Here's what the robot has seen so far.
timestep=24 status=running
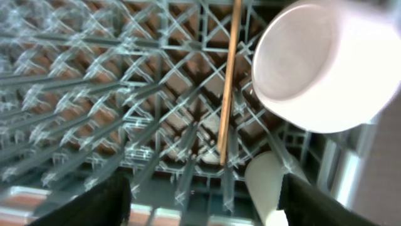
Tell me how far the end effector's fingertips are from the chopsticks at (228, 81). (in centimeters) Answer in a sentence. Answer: The straight-line distance between the gripper tips and the chopsticks at (228, 81) is 16.4 cm.
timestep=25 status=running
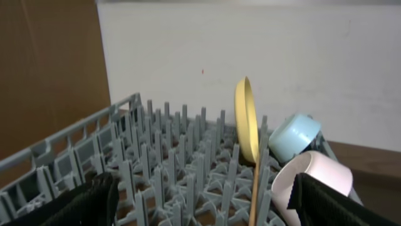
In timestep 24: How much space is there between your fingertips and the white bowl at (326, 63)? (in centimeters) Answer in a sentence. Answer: From the end effector fingertips to the white bowl at (326, 63) it is 11.9 cm.
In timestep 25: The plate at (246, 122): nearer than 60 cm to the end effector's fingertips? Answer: Yes
